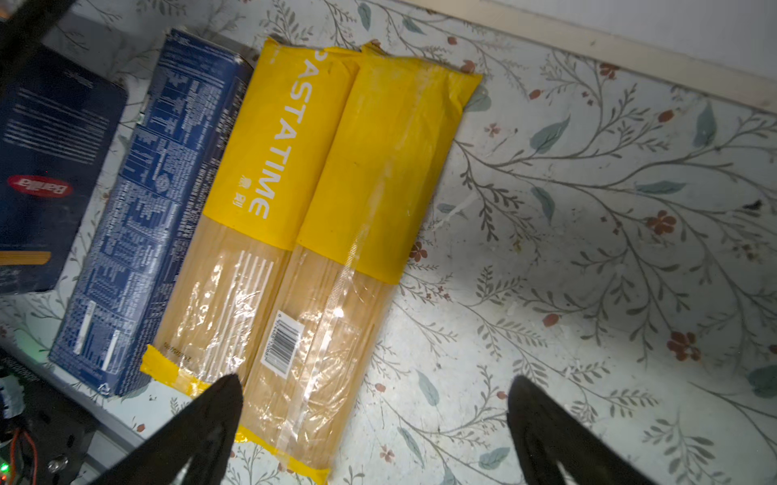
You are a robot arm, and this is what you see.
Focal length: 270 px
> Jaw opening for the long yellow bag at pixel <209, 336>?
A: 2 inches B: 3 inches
B
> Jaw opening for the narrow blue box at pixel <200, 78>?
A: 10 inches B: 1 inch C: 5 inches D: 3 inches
D
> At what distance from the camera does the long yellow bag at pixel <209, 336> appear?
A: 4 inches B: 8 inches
B
